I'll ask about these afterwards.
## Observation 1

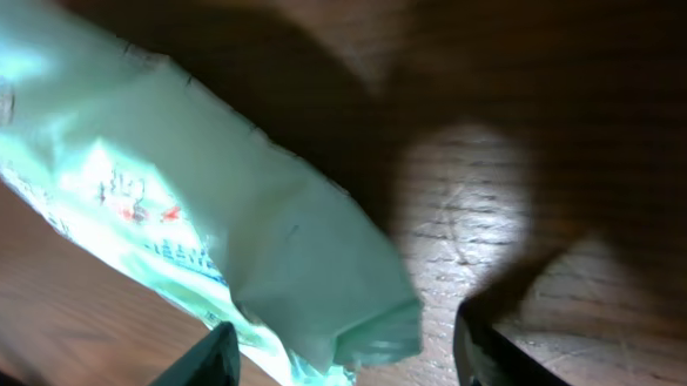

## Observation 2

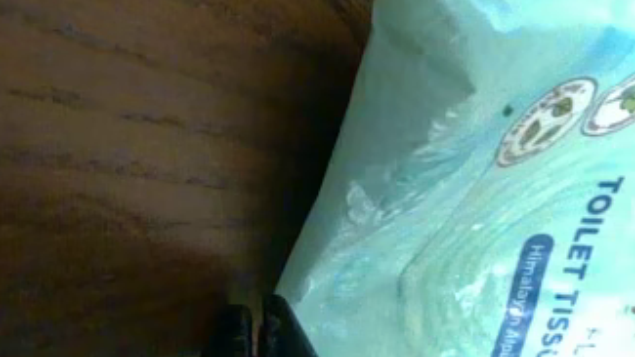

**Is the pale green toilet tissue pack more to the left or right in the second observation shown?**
Right.

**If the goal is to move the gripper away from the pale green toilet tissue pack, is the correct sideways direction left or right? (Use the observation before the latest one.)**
Right.

